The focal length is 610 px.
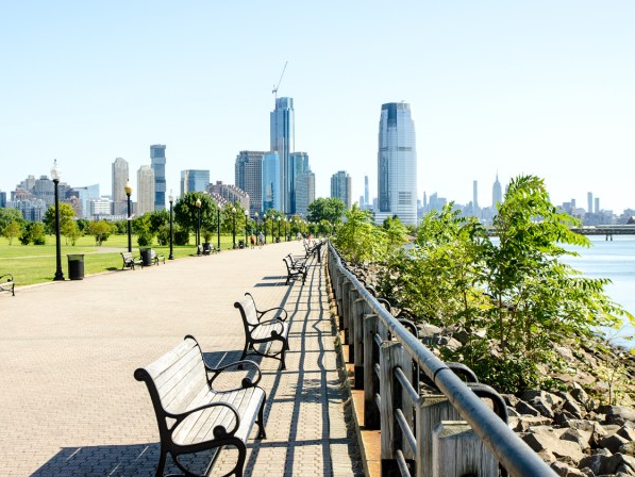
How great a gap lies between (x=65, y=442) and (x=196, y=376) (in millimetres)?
1348

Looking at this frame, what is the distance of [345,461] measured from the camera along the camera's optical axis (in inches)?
188

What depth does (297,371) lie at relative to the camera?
26.3 ft

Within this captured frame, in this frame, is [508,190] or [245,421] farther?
[508,190]

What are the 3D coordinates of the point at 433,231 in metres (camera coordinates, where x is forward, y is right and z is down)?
(12.40, 2.34, -0.14)

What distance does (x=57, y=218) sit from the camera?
886 inches

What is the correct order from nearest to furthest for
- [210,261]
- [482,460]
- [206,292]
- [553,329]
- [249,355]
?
[482,460]
[553,329]
[249,355]
[206,292]
[210,261]

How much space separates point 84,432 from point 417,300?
816cm

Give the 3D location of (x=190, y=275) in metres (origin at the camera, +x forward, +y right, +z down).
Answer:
(25.63, -5.29, 1.53)

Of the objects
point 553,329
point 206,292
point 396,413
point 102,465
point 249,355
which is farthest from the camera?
point 206,292

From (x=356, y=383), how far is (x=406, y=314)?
6.98m

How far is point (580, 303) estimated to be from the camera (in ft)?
24.0

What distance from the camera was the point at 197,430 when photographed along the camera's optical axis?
14.4 feet

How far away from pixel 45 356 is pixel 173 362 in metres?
5.53

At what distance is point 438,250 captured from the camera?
10.2m

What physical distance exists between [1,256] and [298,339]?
1530 inches

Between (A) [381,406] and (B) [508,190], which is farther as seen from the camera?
(B) [508,190]

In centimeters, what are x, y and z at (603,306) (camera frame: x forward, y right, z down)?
(748, 347, 82)

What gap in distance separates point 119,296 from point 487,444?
1708 centimetres

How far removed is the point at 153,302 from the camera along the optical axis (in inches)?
626

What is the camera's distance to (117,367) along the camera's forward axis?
27.2 ft

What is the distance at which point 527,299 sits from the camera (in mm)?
7547

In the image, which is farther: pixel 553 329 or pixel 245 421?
pixel 553 329
